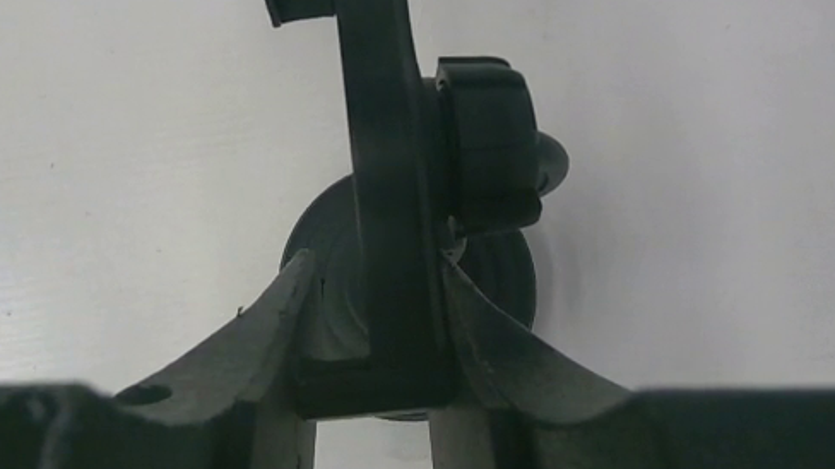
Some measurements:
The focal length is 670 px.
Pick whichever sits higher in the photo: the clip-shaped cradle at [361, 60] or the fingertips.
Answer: The clip-shaped cradle at [361, 60]
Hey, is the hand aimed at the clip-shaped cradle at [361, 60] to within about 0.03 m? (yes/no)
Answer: No
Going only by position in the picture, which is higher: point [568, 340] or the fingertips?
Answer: The fingertips
